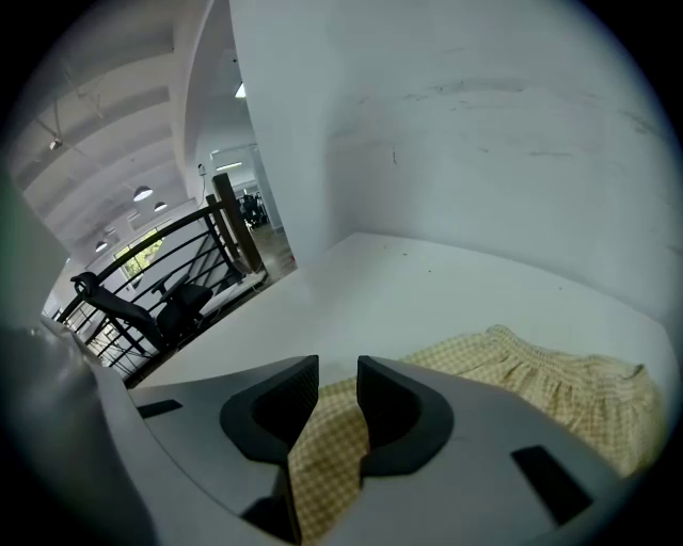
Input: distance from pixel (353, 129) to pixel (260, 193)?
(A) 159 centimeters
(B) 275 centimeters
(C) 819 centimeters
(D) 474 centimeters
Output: (D)
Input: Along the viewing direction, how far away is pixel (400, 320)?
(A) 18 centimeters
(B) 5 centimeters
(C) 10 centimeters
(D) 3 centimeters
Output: (A)
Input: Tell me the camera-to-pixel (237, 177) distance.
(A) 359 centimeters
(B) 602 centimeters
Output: (A)
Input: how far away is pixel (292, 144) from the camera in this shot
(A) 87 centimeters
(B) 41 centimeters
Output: (B)
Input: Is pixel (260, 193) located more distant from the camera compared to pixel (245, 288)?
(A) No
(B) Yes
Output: (B)
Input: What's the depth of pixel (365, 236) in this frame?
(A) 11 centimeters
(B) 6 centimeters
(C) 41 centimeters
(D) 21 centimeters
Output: (C)
